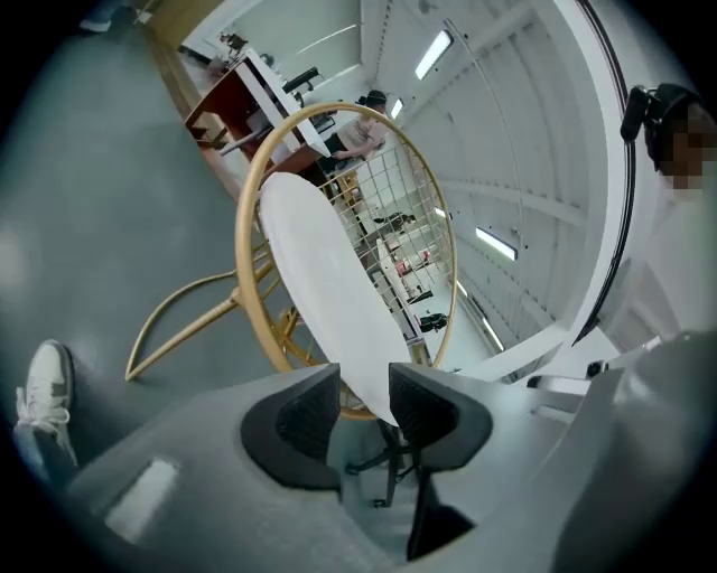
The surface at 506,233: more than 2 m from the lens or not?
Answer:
Yes.
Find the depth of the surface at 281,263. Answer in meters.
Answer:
0.111 m.
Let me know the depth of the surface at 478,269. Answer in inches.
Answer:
167.6 in.
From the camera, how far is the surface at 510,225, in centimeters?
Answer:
226.4 cm.
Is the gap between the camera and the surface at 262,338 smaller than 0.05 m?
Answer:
No.
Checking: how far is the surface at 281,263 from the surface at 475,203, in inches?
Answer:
165.9 in.
